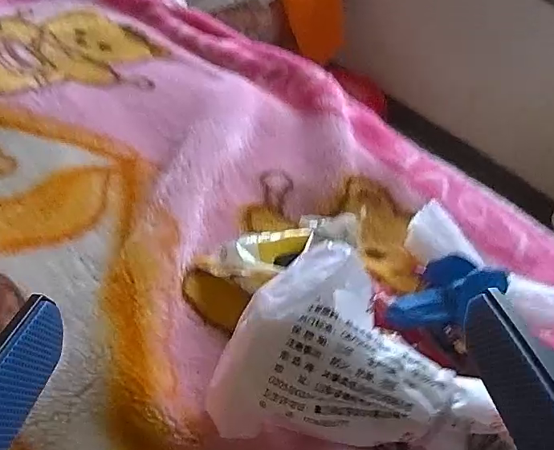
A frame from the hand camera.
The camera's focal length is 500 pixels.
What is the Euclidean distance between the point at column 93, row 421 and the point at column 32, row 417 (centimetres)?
2.5 centimeters
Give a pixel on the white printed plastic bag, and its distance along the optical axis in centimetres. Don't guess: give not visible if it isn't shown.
column 330, row 363, 15.9 centimeters
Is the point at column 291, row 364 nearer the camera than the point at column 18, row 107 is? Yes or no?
yes
